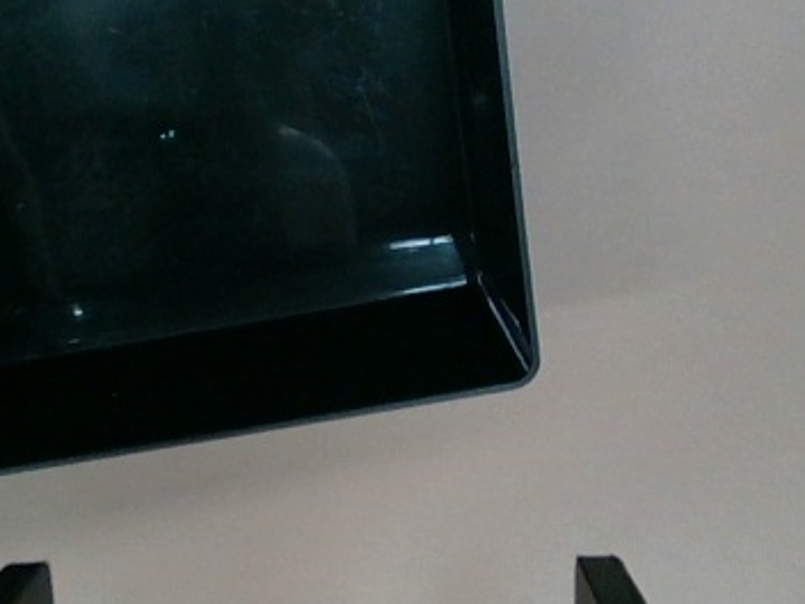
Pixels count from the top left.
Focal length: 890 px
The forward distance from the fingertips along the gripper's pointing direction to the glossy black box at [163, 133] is 309 mm.
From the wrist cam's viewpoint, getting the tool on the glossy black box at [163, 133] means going up.
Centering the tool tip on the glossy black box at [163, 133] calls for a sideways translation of 96 mm to the left.
